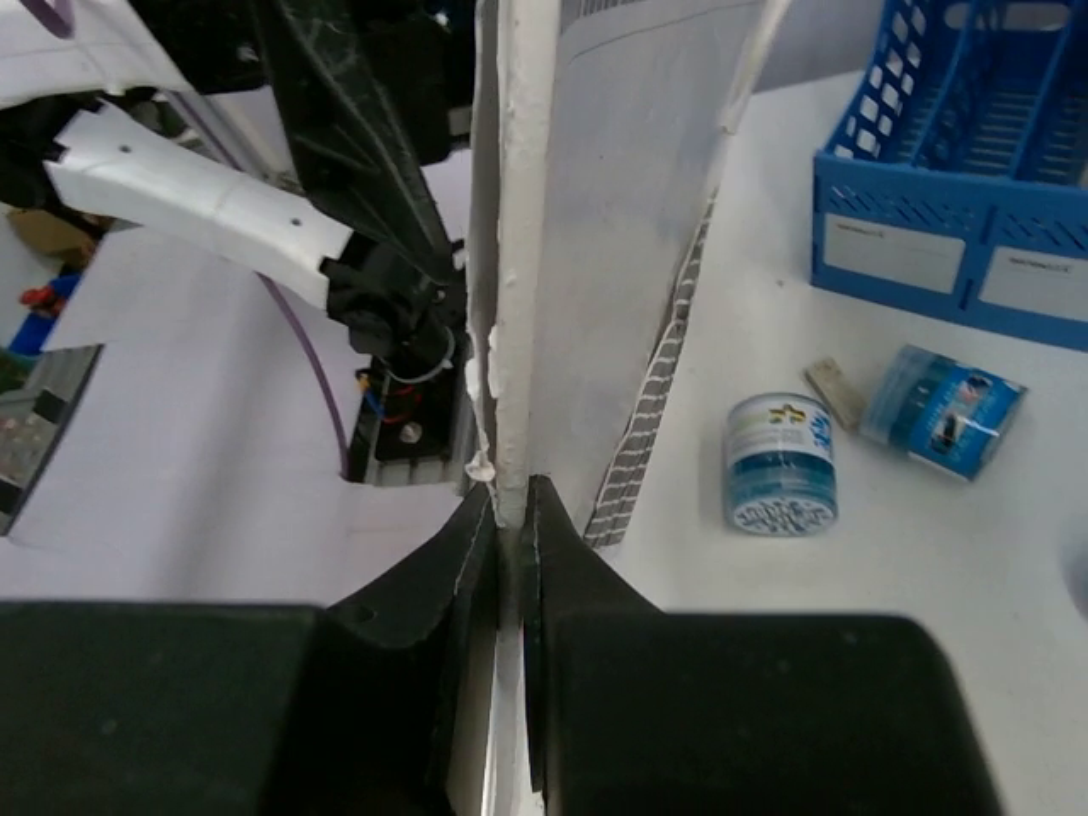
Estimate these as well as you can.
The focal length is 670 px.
> Does the width of the blue-white canister fall short of 20cm?
Yes
> Express, in the camera's frame, the shift needed to bring the blue container near (942, 410) to the location of the blue-white canister near (779, 464): left/right, up/down, forward/back. I need it in centimetres.
9.1 to the left, 3.2 down, 1.0 forward
